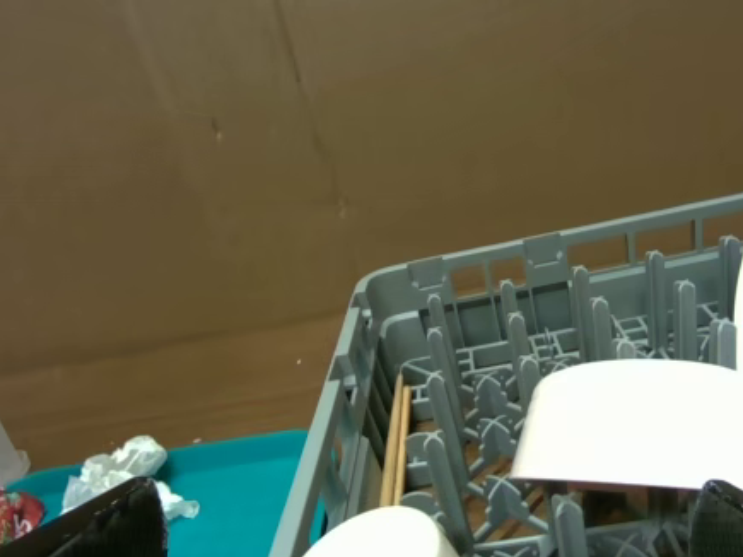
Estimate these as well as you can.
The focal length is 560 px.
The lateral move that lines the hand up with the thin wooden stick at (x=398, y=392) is 2.2 cm to the left.
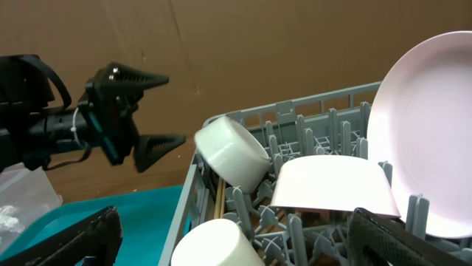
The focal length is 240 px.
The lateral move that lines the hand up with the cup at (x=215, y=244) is 1.3 cm to the left.
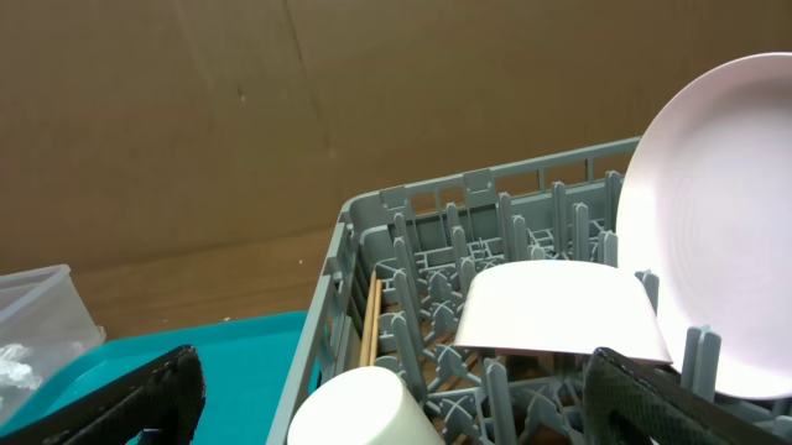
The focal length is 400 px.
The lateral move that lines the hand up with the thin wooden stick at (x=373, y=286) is 2.2 cm to the left.
